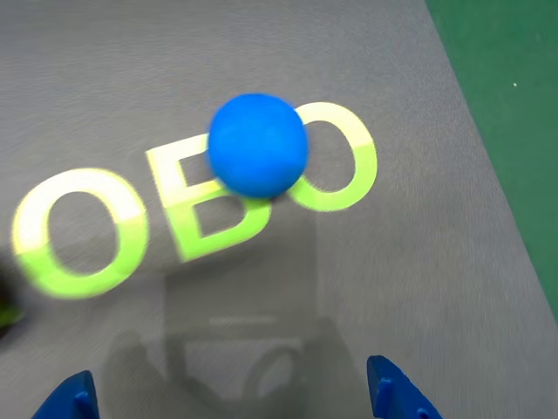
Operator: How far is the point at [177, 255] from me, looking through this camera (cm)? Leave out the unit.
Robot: 18.4
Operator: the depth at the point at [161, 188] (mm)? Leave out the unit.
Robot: 190
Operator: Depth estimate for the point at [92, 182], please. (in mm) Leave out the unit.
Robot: 184
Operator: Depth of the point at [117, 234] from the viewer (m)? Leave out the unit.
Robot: 0.181
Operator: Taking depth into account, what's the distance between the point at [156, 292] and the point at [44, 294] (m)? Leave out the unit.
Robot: 0.061
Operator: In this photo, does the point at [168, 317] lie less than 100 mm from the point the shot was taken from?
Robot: no
